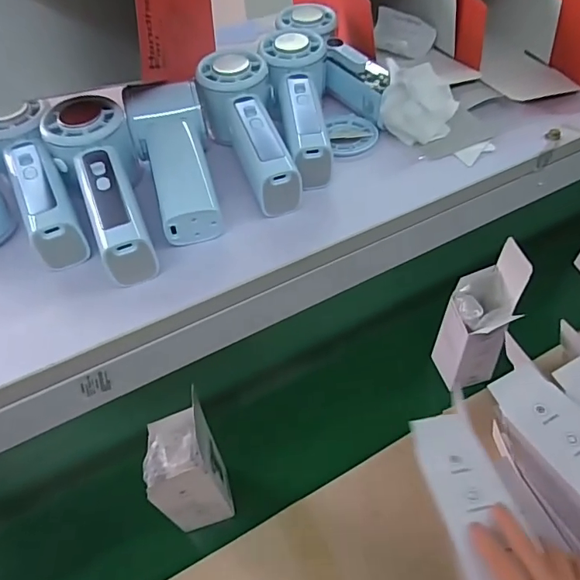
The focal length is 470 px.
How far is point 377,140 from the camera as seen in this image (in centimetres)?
39.4

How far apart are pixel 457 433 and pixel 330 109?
1.184 ft

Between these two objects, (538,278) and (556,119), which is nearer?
(556,119)

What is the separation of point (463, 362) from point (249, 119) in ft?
1.64

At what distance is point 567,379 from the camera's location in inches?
20.52

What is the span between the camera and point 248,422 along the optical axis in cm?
75.8

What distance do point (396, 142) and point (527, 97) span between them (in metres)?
0.13

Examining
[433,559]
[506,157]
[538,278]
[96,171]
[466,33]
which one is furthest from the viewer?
[538,278]

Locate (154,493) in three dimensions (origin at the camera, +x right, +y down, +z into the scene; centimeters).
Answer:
(-15.3, 22.9, 52.4)

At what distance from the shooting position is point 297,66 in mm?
381

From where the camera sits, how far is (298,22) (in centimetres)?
42.4

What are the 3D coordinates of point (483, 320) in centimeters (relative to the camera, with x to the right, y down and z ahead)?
(25.9, 4.1, 62.3)

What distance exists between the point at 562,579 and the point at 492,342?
13.29 inches

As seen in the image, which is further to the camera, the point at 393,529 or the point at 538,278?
the point at 538,278

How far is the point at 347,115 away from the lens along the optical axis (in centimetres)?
41.8

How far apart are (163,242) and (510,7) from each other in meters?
0.41

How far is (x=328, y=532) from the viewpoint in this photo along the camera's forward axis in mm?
659

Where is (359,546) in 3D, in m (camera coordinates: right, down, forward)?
(0.096, 0.354, 0.643)

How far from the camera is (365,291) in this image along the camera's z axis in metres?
0.81

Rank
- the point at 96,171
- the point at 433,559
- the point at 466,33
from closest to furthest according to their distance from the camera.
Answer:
the point at 96,171
the point at 466,33
the point at 433,559

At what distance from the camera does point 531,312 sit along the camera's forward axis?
3.106ft

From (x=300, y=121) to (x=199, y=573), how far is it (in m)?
0.59

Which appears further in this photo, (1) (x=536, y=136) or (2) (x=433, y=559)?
(2) (x=433, y=559)
